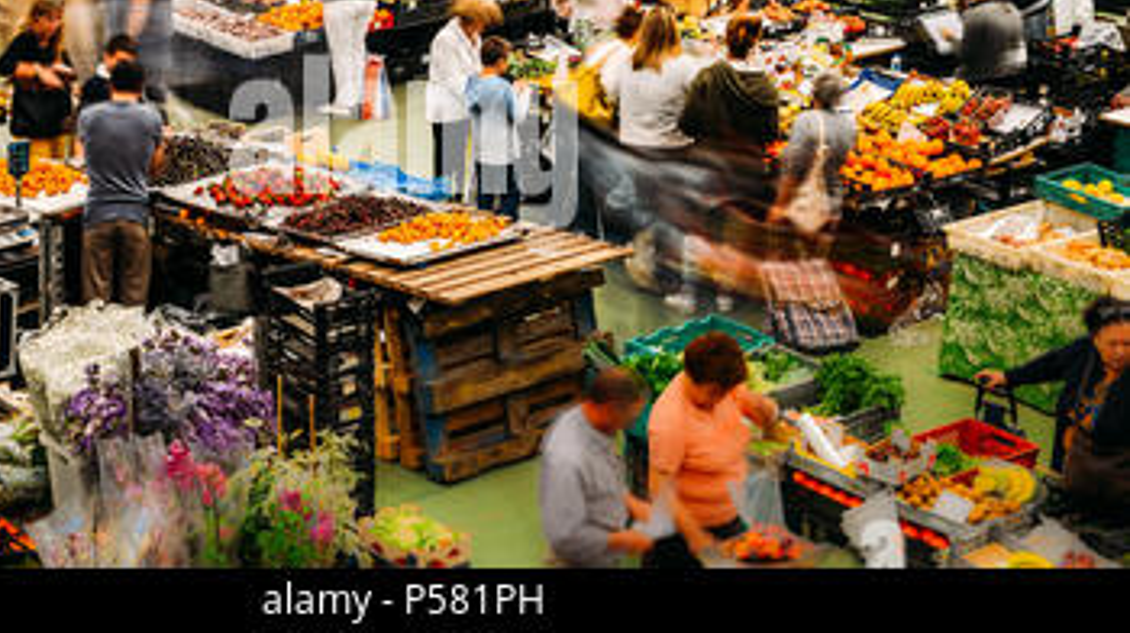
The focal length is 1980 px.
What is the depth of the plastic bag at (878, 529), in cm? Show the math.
Edge pixels: (875, 492), (874, 568)
True size ~ 27.6 cm
Size in pixels = sqrt((875 - 874)**2 + (568 - 492)**2) = 76 px
Depth = focal length * true size / size in pixels = 1980 * 27.6 / 76 = 719.1 cm
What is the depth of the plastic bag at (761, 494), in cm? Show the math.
Edge pixels: (758, 468), (758, 526)
True size ~ 20.4 cm
Size in pixels = 526 - 468 = 58 px
Depth = focal length * true size / size in pixels = 1980 * 20.4 / 58 = 696.4 cm
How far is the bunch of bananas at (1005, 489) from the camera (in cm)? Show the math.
Edge pixels: (978, 487), (1038, 487)
True size ~ 22.3 cm
Size in pixels = 1038 - 978 = 60 px
Depth = focal length * true size / size in pixels = 1980 * 22.3 / 60 = 735.9 cm
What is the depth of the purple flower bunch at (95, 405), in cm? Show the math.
Edge pixels: (93, 366), (92, 447)
True size ~ 25.1 cm
Size in pixels = sqrt((93 - 92)**2 + (447 - 366)**2) = 81 px
Depth = focal length * true size / size in pixels = 1980 * 25.1 / 81 = 613.6 cm
